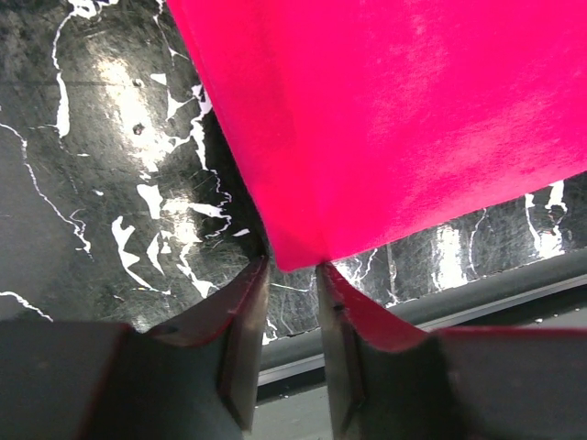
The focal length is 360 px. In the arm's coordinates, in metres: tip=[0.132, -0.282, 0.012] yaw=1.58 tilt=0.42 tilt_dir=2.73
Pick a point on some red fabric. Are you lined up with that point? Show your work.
Red fabric: pixel (380, 119)
Where the gripper would land: (289, 268)
Offset right in the picture ≈ 0.031 m
Offset up in the picture ≈ 0.062 m
Picture right, in the arm's axes = (cos(yaw), sin(yaw)) = (cos(1.58), sin(1.58)) = (-0.009, 1.000)
Picture up, in the arm's axes = (-sin(yaw), cos(yaw)) = (-1.000, -0.009)
Move = offset right × picture right + offset up × picture up = 0.031 × (-0.009, 1.000) + 0.062 × (-1.000, -0.009) = (-0.062, 0.030) m
New position = tip + move = (0.132, -0.282) + (-0.062, 0.030) = (0.070, -0.252) m
Distance to move = √((-0.062)² + 0.030²) = 0.069 m
Lined up (within 0.02 m)? 0.069 ≥ 0.02, so no
